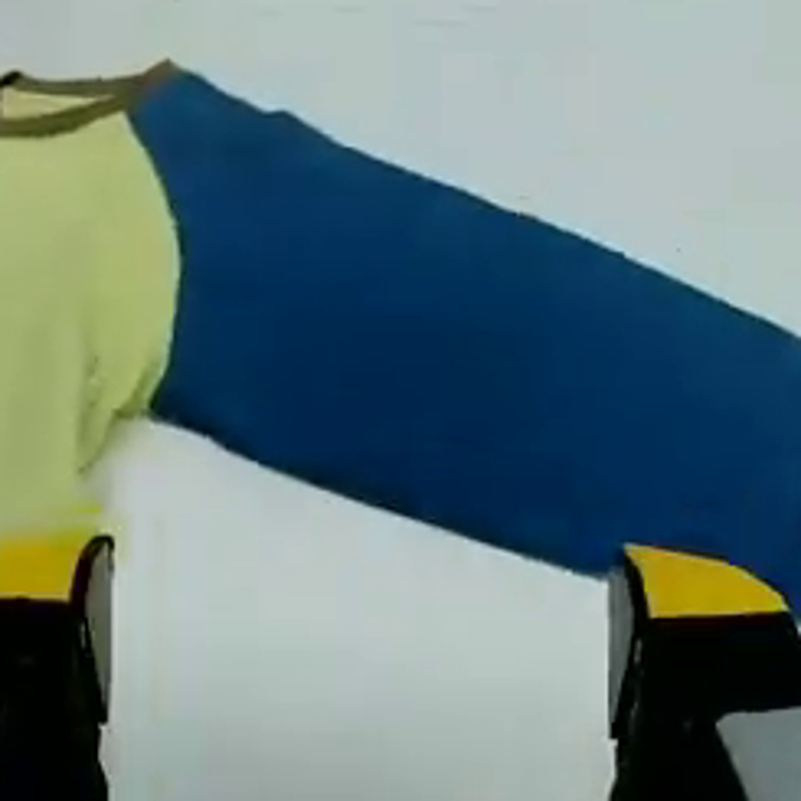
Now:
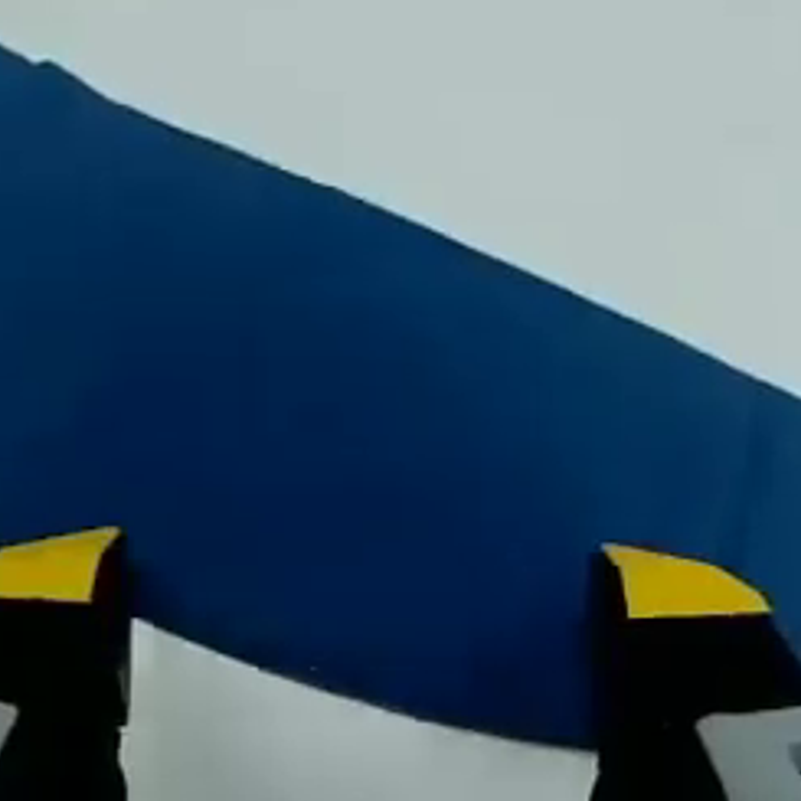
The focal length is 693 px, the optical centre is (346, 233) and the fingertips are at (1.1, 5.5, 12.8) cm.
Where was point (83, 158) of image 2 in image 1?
[321, 191]
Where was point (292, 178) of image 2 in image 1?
[496, 209]
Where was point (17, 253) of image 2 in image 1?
[286, 262]
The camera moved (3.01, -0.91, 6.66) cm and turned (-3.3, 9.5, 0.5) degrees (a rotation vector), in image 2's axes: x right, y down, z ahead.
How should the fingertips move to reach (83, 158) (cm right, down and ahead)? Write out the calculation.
Match in image 1: (321, 191)
Lens distortion: too large to triangulate
Depth ≈ 21.1 cm
Right of the camera ≈ -8.5 cm
Down from the camera ≈ -2.4 cm
From the fingertips = (right, down, depth) − fingertips = (-8.5, -2.4, 21.1) − (1.1, 5.5, 12.8) = (-9.6, -7.9, 8.3) cm
Is that point where the fingertips would close? no
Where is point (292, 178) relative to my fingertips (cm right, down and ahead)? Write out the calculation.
Match in image 1: (496, 209)
Lens distortion: small
Without the rotation = (496, 209) rotated by (3.3, -9.5, -0.5) degrees = (379, 169)
Parallax in x = 379 − 292 = 87 px
Pixels from centre = 379 − 346 = 33 px
Depth = (focal length × move right − pixels from centre × move ahead) / parallax = (693 × 3.01 − 33 × 6.66) / 87 = (2085.93 − 219.78) / 87 = 1866.15 / 87 = 21.4 cm
Right of the camera = (x − centre x) × depth / focal length = (292 − 346) × 21.4 / 693 = -1.7 cm
Down from the camera = (y − centre y) × depth / focal length = (178 − 233) × 21.4 / 693 = -1.7 cm
From the fingertips = (right, down, depth) − fingertips = (-1.7, -1.7, 21.4) − (1.1, 5.5, 12.8) = (-2.8, -7.2, 8.6) cm
Is that point where the fingertips would close? no
